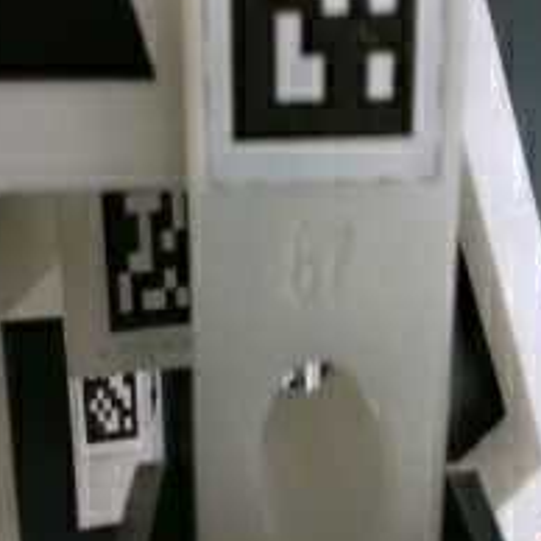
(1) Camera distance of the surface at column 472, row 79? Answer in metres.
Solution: 0.170
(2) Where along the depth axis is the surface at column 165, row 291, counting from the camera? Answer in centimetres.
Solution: 10.3
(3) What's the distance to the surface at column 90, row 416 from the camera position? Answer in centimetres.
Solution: 19.8
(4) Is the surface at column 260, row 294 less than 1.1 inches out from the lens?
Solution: No.
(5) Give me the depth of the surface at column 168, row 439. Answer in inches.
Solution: 8.3
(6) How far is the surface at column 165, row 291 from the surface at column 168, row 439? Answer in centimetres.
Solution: 11.8
